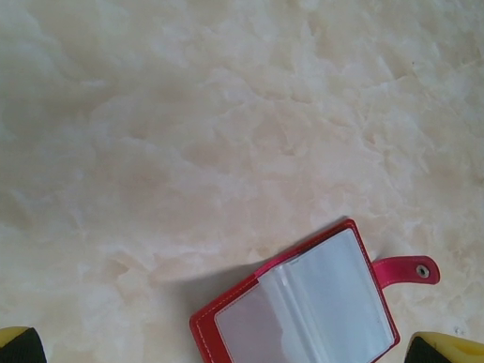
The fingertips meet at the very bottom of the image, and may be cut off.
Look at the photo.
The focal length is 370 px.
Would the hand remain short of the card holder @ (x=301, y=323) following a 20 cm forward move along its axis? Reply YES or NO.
NO
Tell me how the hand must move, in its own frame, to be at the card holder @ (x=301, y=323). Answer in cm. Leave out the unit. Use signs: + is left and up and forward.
(-5.2, -9.9, 11.7)
